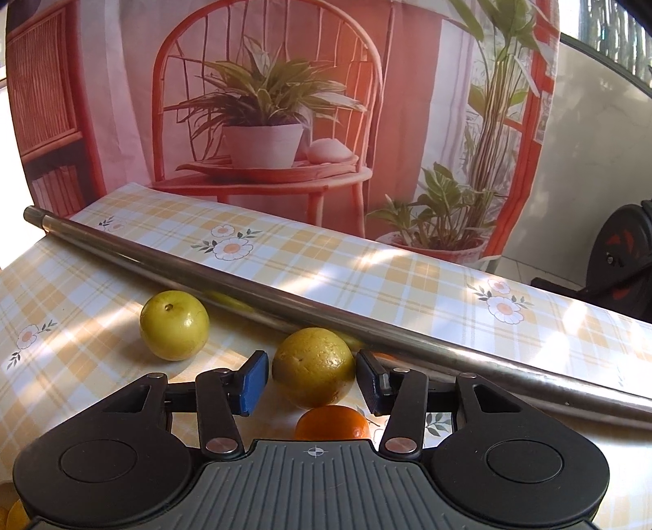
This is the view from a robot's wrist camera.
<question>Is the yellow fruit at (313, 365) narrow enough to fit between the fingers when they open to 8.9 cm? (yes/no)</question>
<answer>yes</answer>
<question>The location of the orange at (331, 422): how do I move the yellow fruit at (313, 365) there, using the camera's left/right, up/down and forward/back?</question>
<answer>right 0.8 cm, then down 2.4 cm, then back 1.4 cm</answer>
